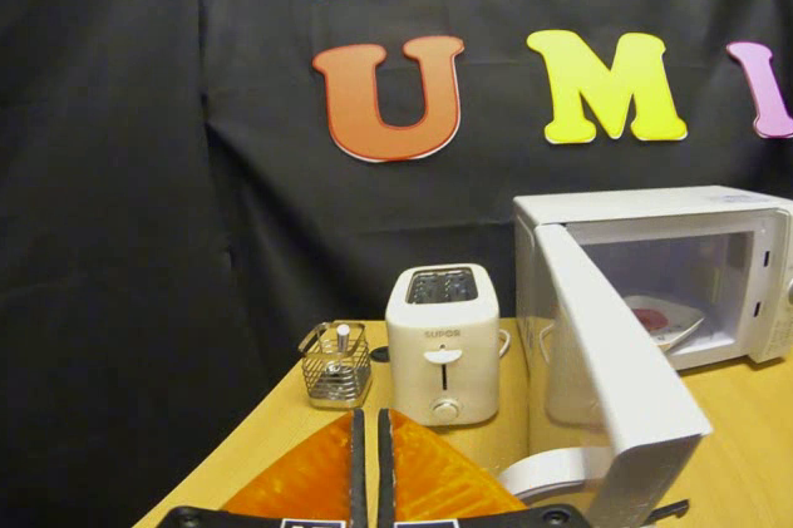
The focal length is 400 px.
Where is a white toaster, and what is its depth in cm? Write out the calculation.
Position in the image: (443, 344)
Edges: (389, 350), (499, 342)
Span in the image = sqrt((499 - 389)^2 + (350 - 342)^2) = 110 px
True span ≈ 10.8 cm
Distance = focal length * true span / span in the image = 400 * 10.8 / 110 = 39.3 cm
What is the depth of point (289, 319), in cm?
81.2
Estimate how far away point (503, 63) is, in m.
0.687
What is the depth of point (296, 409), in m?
0.450
